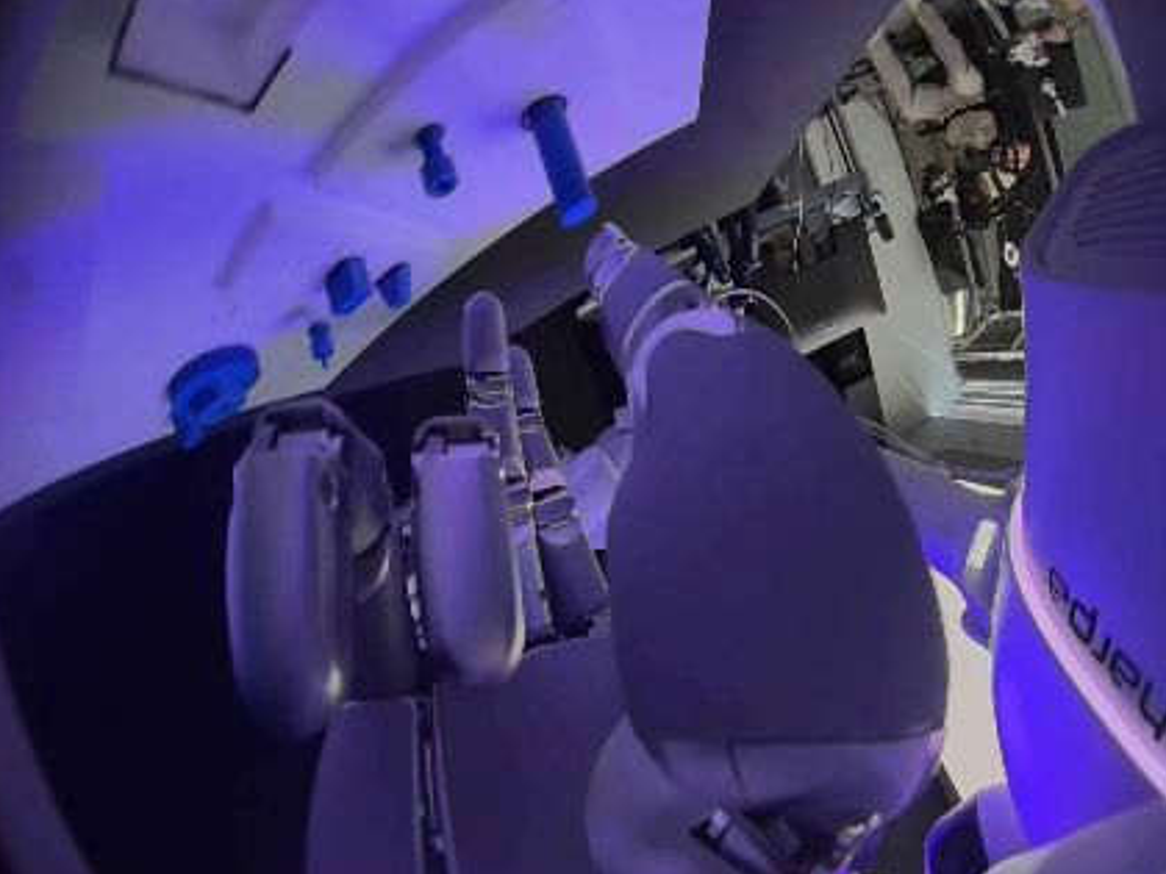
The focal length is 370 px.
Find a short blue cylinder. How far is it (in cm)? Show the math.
Position in the image: (548, 117)
Edges: (541, 101), (578, 223)
Size in the image = sqrt((578 - 541)^2 + (223 - 101)^2) = 127 px
Physical size ≈ 4.7 cm
Depth = focal length * physical size / size in the image = 370 * 4.7 / 127 = 13.7 cm
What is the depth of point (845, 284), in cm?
125.0
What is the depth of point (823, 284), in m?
1.281
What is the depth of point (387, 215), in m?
0.142
